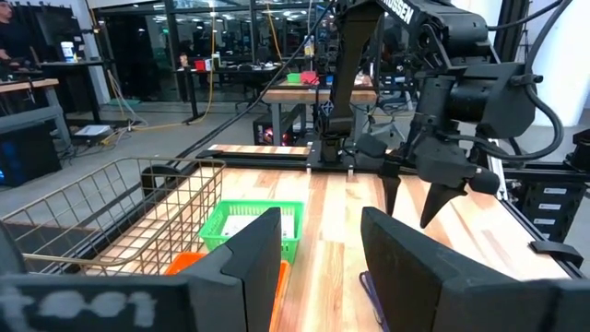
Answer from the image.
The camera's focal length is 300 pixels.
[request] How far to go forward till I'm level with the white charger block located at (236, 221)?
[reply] 35.3cm forward.
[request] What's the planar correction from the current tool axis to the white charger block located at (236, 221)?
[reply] Go 11.5cm to the left and 20.3cm down.
